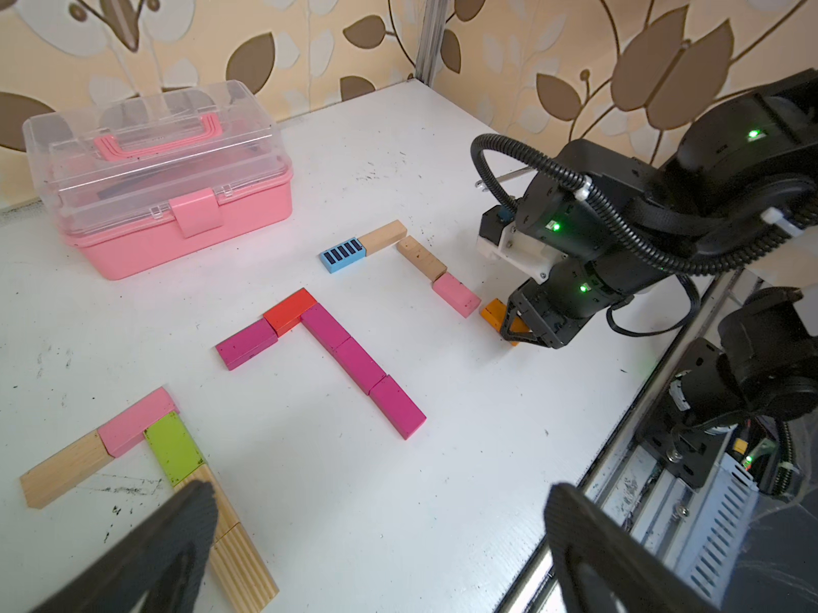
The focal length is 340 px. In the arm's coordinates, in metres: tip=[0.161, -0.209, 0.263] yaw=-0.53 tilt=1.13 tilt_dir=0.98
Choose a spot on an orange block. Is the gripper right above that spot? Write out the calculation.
Orange block: pixel (283, 315)
Spot straight below the gripper: (346, 559)
Error right in the image ≈ -0.087 m
Error up in the image ≈ 0.216 m
Image right, in the arm's axes = (cos(yaw), sin(yaw)) = (cos(-0.53), sin(-0.53)) = (0.863, -0.506)
Image up, in the arm's axes = (-sin(yaw), cos(yaw)) = (0.506, 0.863)
Move = error right × image right + error up × image up = -0.087 × (0.863, -0.506) + 0.216 × (0.506, 0.863) = (0.034, 0.230) m
Goal = tip + move = (0.161, -0.209) + (0.034, 0.230) = (0.195, 0.021) m
Length of the move = √(0.034² + 0.230²) = 0.232 m
Lined up (within 0.02 m)? 0.232 ≥ 0.02, so no
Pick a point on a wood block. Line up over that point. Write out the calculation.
Wood block: pixel (82, 458)
Spot straight below the gripper: (346, 559)
Error right in the image ≈ -0.236 m
Error up in the image ≈ 0.067 m
Image right, in the arm's axes = (cos(yaw), sin(yaw)) = (cos(-0.53), sin(-0.53)) = (0.863, -0.506)
Image up, in the arm's axes = (-sin(yaw), cos(yaw)) = (0.506, 0.863)
Move = error right × image right + error up × image up = -0.236 × (0.863, -0.506) + 0.067 × (0.506, 0.863) = (-0.170, 0.177) m
Goal = tip + move = (0.161, -0.209) + (-0.170, 0.177) = (-0.009, -0.032) m
Length of the move = √((-0.170)² + 0.177²) = 0.245 m
Lined up before moving (within 0.02 m)? 0.245 ≥ 0.02, so no
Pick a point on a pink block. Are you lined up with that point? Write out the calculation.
Pink block: pixel (389, 397)
Spot straight below the gripper: (346, 559)
Error right in the image ≈ 0.036 m
Error up in the image ≈ 0.130 m
Image right, in the arm's axes = (cos(yaw), sin(yaw)) = (cos(-0.53), sin(-0.53)) = (0.863, -0.506)
Image up, in the arm's axes = (-sin(yaw), cos(yaw)) = (0.506, 0.863)
Move = error right × image right + error up × image up = 0.036 × (0.863, -0.506) + 0.130 × (0.506, 0.863) = (0.097, 0.094) m
Goal = tip + move = (0.161, -0.209) + (0.097, 0.094) = (0.258, -0.115) m
Length of the move = √(0.097² + 0.094²) = 0.135 m
Lined up (within 0.02 m)? 0.135 ≥ 0.02, so no
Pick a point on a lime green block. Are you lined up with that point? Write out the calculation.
Lime green block: pixel (167, 435)
Spot straight below the gripper: (346, 559)
Error right in the image ≈ -0.171 m
Error up in the image ≈ 0.086 m
Image right, in the arm's axes = (cos(yaw), sin(yaw)) = (cos(-0.53), sin(-0.53)) = (0.863, -0.506)
Image up, in the arm's axes = (-sin(yaw), cos(yaw)) = (0.506, 0.863)
Move = error right × image right + error up × image up = -0.171 × (0.863, -0.506) + 0.086 × (0.506, 0.863) = (-0.104, 0.161) m
Goal = tip + move = (0.161, -0.209) + (-0.104, 0.161) = (0.057, -0.048) m
Length of the move = √((-0.104)² + 0.161²) = 0.192 m
Lined up (within 0.02 m)? 0.192 ≥ 0.02, so no
